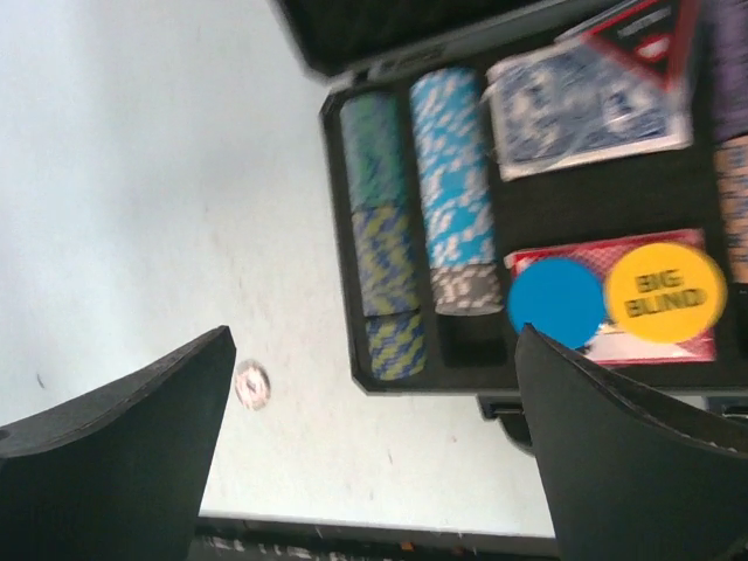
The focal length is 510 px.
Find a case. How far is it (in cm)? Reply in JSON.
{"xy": [372, 41], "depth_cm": 32.5}
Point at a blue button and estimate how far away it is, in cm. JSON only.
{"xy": [558, 292], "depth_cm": 26.8}
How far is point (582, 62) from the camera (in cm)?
25.7
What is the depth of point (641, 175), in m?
0.258
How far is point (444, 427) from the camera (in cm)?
37.8
